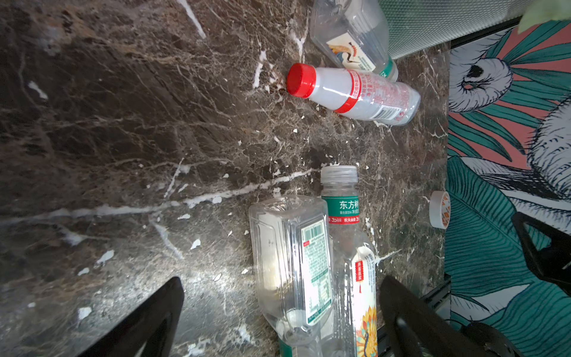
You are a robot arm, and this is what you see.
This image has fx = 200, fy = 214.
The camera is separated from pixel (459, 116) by 26.1 in.
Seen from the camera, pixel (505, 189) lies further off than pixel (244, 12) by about 14.7 in.
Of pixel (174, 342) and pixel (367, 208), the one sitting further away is pixel (367, 208).
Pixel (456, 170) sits 25.7 in from the camera.
